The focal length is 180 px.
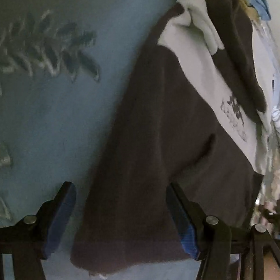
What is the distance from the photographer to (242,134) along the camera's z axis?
29.6 cm

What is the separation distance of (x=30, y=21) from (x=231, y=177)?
313 millimetres

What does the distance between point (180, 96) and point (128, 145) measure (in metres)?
0.080

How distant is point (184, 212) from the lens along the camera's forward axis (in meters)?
0.086

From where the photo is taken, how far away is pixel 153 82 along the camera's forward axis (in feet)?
0.458

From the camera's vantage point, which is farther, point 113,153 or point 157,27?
point 157,27

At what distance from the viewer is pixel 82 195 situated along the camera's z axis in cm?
11.9

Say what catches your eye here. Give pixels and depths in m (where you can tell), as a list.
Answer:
- dark-and-white shirt (162,154)
- bed (47,108): 0.104 m

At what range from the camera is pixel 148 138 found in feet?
0.442

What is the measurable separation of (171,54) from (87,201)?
0.148 meters

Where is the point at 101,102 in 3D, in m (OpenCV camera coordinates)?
(-0.029, -0.029, 0.130)

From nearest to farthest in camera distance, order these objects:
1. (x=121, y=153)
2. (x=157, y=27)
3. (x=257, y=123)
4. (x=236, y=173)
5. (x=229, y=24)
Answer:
(x=121, y=153), (x=157, y=27), (x=229, y=24), (x=236, y=173), (x=257, y=123)

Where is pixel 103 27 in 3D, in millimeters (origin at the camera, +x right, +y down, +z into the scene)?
(-30, -99, 130)

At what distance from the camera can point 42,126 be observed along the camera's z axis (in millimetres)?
102

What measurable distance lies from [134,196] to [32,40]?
0.454 ft

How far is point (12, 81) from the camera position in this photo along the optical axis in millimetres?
87

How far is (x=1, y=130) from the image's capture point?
0.084 metres

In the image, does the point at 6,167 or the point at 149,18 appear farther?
the point at 149,18
